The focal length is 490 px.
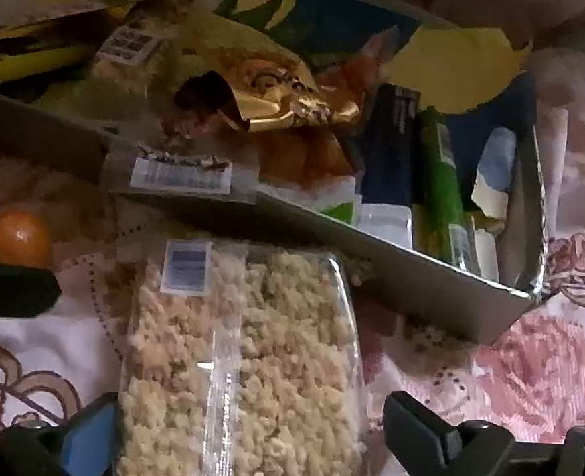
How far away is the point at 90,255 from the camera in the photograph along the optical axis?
186 millimetres

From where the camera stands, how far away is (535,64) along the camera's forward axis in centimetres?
42.3

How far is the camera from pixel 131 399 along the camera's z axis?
5.11 inches

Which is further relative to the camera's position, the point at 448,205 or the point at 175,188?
the point at 448,205

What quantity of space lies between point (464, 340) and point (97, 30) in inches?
9.26

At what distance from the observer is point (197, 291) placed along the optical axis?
16.1cm

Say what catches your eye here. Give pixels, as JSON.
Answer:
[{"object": "clear crumble-bar pack", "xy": [243, 387]}]

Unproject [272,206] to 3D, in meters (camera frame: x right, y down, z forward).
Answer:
(-0.007, -0.011, 0.176)

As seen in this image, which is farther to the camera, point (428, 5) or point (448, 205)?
point (428, 5)

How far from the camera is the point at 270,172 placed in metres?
0.210

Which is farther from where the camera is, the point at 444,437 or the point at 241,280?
the point at 241,280

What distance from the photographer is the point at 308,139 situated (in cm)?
21.9

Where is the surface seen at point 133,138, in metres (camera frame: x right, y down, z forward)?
(-0.060, -0.039, 0.183)

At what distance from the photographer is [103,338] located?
0.163 m

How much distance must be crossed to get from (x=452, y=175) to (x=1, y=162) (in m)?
0.219

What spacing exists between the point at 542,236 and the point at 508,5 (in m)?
0.362

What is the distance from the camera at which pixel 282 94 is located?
0.657ft

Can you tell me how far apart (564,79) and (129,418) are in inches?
16.68
